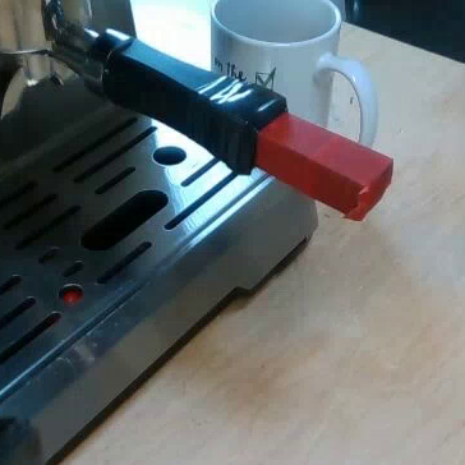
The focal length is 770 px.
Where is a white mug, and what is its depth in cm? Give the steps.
Location: (275, 32)
Edges: (211, 12), (371, 82)
Size in pixels = sqrt((371 - 211)**2 + (82 - 12)**2) = 175 px
True size ~ 11.0 cm
Distance from the camera = focal length * true size / size in pixels = 770 * 11.0 / 175 = 48.4 cm
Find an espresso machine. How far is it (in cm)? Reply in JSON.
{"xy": [38, 236], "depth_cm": 38.3}
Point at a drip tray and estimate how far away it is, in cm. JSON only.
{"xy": [31, 298], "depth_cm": 35.3}
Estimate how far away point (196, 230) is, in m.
0.39
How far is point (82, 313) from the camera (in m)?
0.35
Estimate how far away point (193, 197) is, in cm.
40.8
